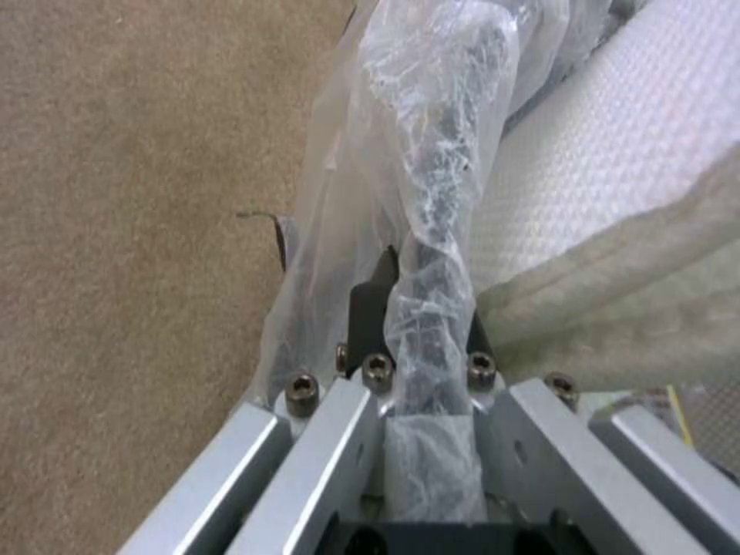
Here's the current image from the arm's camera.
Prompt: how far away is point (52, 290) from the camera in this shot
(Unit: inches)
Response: 11.4 inches.

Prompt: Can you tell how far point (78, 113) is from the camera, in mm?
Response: 327 millimetres.

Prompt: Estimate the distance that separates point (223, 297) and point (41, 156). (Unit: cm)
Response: 16.8 centimetres.

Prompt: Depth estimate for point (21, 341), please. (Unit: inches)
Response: 10.7 inches.

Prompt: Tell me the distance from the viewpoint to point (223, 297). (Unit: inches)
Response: 13.8 inches.

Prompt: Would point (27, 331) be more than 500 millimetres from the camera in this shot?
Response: Nope.

